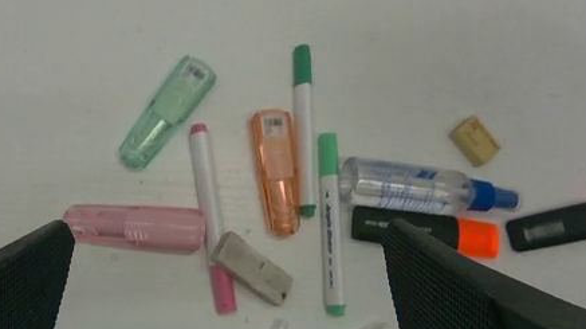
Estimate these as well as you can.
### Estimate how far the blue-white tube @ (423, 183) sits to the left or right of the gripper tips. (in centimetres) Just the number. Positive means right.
12.4

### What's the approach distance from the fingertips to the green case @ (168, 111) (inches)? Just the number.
6.9

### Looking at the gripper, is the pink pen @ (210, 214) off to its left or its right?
left

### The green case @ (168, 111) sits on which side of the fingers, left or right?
left

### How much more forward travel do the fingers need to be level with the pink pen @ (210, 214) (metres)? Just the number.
0.122

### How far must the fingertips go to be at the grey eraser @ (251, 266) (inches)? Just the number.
6.9

